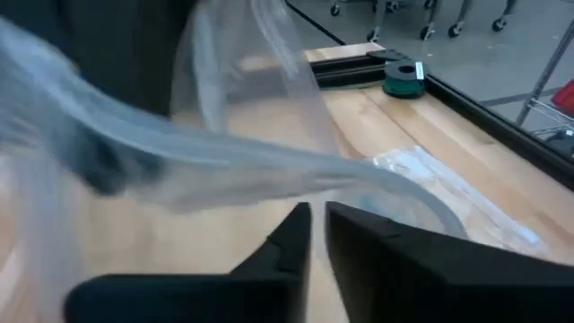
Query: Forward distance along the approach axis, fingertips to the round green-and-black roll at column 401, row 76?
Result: 36.5 cm
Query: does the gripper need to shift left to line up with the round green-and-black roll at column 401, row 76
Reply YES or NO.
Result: NO
